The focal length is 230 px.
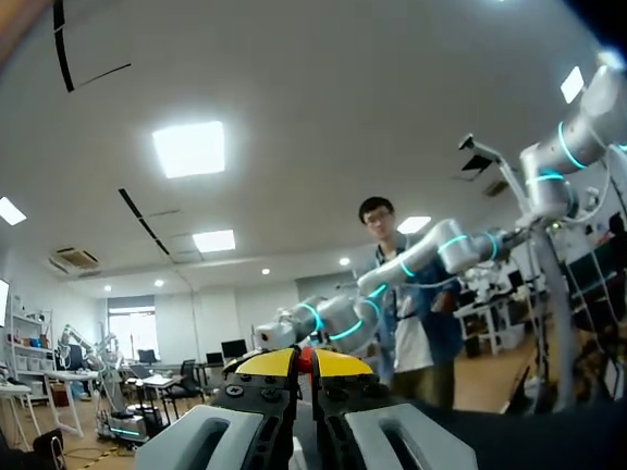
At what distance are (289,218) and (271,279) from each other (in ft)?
7.255

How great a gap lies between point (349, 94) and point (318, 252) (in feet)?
10.603

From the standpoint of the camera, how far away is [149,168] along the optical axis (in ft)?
5.519

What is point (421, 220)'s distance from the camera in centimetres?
427.6

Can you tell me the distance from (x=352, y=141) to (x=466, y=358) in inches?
136.88

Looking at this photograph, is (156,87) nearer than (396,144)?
Yes

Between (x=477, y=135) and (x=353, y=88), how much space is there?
1.844 meters

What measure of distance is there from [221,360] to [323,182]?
154.29 inches

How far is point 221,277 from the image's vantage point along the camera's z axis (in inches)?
171.92

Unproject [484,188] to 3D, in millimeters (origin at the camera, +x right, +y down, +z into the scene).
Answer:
(3387, -983, 3583)

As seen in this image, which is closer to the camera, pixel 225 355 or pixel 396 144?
pixel 396 144

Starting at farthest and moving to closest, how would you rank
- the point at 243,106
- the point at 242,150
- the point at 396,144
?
the point at 396,144, the point at 242,150, the point at 243,106

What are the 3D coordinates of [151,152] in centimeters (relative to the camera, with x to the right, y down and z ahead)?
(-139.3, -74.8, 155.7)

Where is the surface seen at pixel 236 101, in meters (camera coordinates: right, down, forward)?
(-0.564, -1.015, 1.459)

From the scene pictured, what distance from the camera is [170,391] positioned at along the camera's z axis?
1.994 meters

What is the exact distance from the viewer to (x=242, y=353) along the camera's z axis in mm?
4016

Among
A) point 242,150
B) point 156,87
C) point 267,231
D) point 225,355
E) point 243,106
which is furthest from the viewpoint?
point 225,355

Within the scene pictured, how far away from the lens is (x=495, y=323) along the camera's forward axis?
263.8 centimetres

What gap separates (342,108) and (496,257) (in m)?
1.616

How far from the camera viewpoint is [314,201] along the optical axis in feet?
9.876

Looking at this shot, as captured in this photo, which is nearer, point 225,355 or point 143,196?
point 143,196

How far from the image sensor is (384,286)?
92.7 cm

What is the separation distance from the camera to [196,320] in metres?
4.359
